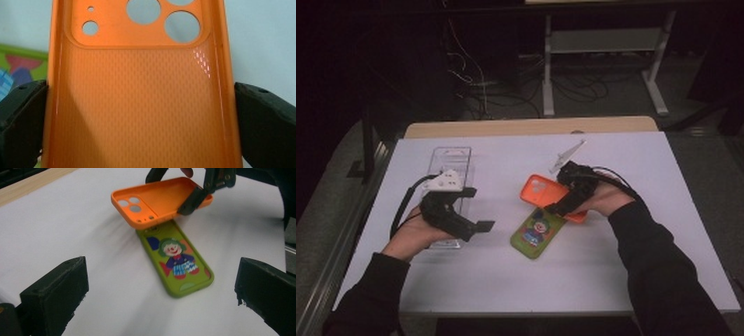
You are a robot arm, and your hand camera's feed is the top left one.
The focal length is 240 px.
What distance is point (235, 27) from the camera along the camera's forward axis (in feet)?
0.655

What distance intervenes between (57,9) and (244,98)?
7.6cm

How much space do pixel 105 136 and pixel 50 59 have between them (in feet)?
0.116

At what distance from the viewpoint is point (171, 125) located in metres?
0.090

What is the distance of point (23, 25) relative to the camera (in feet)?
0.572

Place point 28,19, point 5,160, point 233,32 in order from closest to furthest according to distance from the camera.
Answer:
point 5,160, point 28,19, point 233,32

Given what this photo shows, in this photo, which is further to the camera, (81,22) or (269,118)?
(81,22)

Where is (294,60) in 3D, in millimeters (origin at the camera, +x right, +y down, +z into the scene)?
(110, -18, 198)

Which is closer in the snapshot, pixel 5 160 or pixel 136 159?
pixel 5 160

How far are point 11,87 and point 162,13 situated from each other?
0.112m

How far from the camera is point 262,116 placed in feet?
0.256

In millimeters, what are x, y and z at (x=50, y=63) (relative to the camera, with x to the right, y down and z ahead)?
(-37, -8, 86)

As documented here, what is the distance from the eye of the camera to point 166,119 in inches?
3.54

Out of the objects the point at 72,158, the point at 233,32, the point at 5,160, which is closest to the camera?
the point at 5,160

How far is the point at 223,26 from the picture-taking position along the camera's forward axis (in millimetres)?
95

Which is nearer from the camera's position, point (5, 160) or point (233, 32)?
point (5, 160)

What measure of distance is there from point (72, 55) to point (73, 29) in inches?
0.47

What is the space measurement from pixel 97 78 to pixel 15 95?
0.100ft

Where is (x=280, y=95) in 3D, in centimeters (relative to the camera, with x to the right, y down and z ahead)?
(9.5, 0.8, 18.7)

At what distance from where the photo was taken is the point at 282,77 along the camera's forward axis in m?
0.192

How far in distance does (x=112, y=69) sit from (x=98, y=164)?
35 mm

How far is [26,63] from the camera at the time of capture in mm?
155

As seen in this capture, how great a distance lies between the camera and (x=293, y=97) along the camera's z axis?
18.8cm
